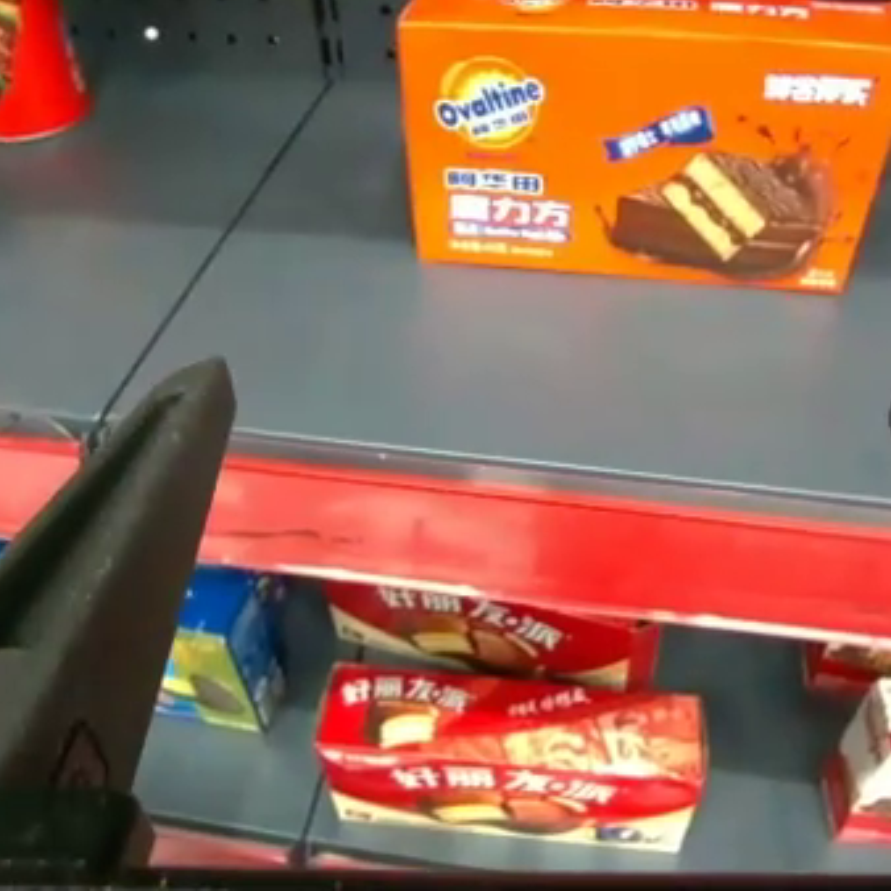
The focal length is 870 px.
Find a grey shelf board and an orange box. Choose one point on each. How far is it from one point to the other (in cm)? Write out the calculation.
Grey shelf board: pixel (64, 228), depth ≈ 39.0 cm
Orange box: pixel (649, 130), depth ≈ 33.2 cm
Offset across the image ≈ 25.6 cm
Depth offset = 39.0 − 33.2 = 5.8 cm
Straight-line distance = √(offset across the image² + depth offset²) = √(25.6² + 5.8²) = 26.2 cm
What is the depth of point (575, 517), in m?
0.285
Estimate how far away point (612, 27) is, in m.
0.309
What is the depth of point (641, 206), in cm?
35.3
